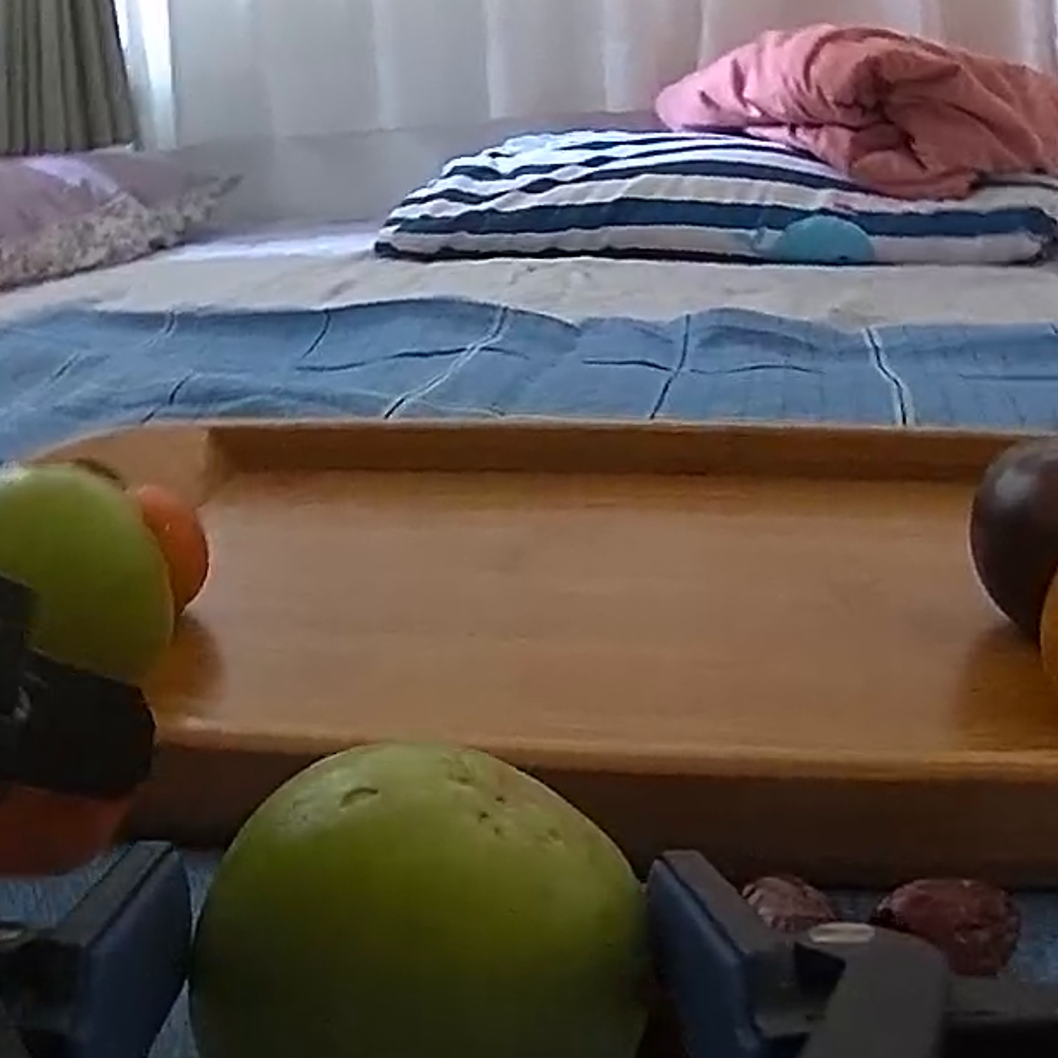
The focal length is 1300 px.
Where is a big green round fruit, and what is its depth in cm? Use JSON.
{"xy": [415, 970], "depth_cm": 11.5}
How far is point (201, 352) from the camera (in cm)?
74.0
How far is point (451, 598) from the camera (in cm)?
34.8
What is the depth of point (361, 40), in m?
1.76
